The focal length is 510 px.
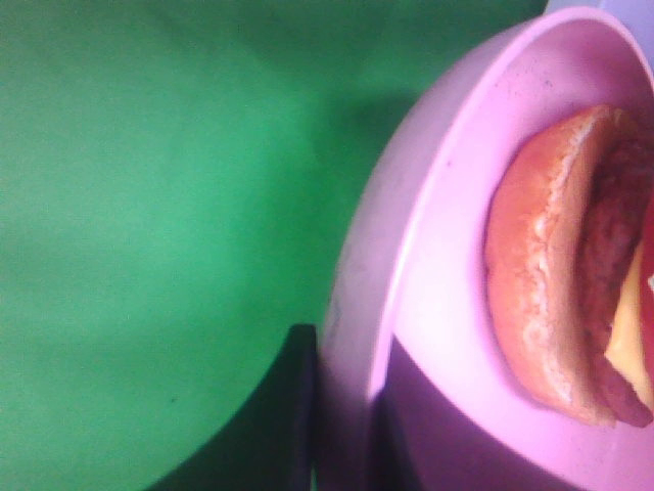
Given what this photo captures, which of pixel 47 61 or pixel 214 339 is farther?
pixel 214 339

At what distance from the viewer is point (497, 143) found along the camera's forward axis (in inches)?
6.02

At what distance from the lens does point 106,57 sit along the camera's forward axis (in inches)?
5.98

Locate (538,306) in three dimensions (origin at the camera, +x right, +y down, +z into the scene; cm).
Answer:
(5.8, 2.2, 14.2)

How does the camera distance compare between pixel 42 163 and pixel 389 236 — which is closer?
pixel 389 236

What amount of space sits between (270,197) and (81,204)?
0.067 meters

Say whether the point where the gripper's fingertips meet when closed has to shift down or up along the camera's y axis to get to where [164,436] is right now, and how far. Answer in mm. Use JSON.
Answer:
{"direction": "down", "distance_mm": 45}

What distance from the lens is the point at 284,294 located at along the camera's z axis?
211 millimetres

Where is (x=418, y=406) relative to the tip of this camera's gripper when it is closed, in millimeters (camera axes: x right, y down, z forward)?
(15, -2, -36)

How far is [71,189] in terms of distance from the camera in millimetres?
153

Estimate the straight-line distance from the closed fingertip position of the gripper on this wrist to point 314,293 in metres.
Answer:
0.101

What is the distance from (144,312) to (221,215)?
0.138 ft

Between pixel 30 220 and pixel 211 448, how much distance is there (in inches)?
4.43

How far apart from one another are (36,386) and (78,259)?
0.040 metres

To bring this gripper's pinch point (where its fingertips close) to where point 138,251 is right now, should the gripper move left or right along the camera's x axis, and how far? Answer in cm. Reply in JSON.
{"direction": "left", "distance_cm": 6.3}

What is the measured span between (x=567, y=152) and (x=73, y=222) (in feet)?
0.482

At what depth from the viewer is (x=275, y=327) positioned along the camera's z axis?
21.2 cm

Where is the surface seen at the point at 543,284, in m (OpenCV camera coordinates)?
(0.059, 0.016, 0.141)

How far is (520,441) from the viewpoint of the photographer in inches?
6.49

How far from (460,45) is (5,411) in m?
0.232

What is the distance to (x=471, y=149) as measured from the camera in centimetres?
14.7

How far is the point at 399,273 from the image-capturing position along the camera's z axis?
0.283 feet

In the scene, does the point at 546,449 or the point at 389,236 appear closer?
the point at 389,236

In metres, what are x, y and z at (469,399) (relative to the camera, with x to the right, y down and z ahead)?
(0.042, 0.051, 0.153)

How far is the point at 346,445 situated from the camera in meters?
0.087

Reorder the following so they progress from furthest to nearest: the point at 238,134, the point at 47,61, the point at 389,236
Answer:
the point at 238,134 → the point at 47,61 → the point at 389,236

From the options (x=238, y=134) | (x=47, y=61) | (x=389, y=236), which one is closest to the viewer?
(x=389, y=236)
